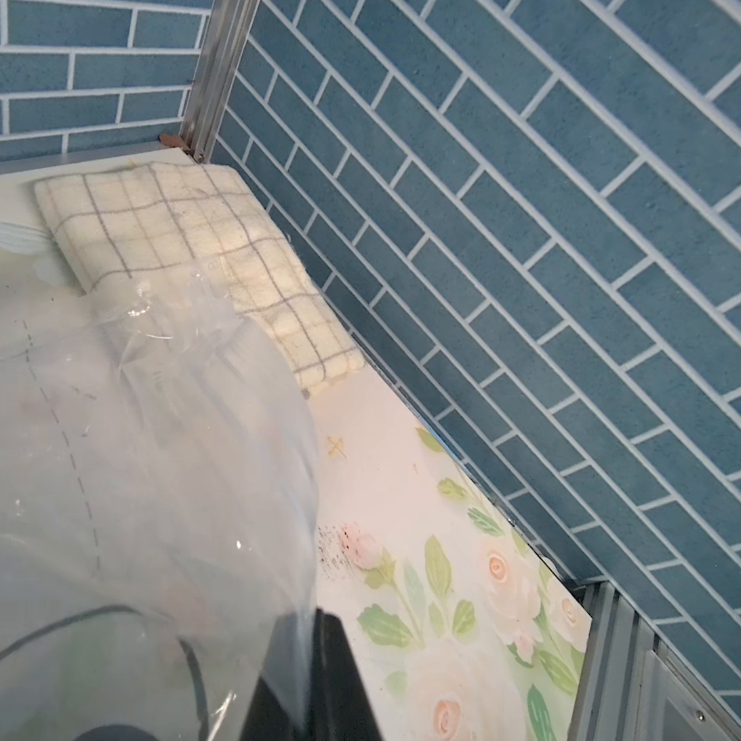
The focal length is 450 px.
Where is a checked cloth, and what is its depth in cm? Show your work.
Location: (206, 258)
Endpoints: (52, 180), (329, 307)
Size in pixels = √((329 − 52)² + (307 − 180)²) = 305 px
True size ≈ 27.5 cm
Depth = focal length × true size / size in pixels = 450 × 27.5 / 305 = 40.6 cm
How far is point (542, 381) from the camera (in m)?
0.472
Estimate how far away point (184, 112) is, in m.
0.577
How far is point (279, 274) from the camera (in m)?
0.450
